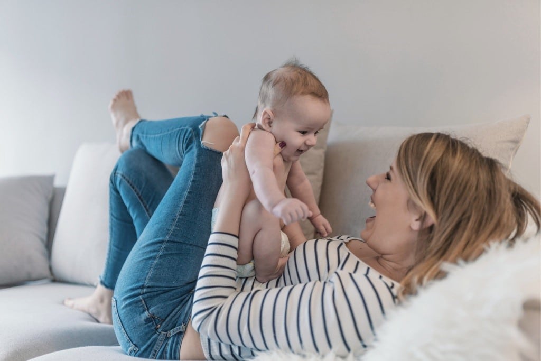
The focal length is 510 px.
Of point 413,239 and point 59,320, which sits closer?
point 413,239

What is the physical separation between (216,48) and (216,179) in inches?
41.3

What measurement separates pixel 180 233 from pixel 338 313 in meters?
0.51

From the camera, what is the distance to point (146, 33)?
2402 millimetres

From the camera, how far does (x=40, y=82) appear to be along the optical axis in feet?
8.79

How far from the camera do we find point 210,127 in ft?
4.75

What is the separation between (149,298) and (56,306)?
0.66 meters

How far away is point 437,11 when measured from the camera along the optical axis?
1796 millimetres

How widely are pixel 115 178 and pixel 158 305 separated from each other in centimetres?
55

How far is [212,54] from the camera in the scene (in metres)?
2.25

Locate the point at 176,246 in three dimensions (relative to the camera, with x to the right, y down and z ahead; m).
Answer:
(-0.23, 0.16, 1.25)

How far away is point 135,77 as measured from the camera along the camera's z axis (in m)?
2.43

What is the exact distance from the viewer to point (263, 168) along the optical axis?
1.10 metres

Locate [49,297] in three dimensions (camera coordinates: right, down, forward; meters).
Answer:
(-0.79, 0.42, 1.83)

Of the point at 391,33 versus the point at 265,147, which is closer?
the point at 265,147

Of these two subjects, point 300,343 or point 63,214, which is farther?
point 63,214

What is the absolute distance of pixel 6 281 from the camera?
6.70 ft

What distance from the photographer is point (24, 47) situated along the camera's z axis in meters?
2.72

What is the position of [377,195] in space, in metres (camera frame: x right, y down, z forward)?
(0.22, 0.03, 1.04)

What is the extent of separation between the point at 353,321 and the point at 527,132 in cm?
114

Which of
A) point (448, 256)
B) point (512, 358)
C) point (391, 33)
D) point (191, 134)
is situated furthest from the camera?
point (391, 33)

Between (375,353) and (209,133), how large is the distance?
809 mm

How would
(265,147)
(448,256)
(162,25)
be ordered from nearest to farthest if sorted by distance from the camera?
(448,256)
(265,147)
(162,25)
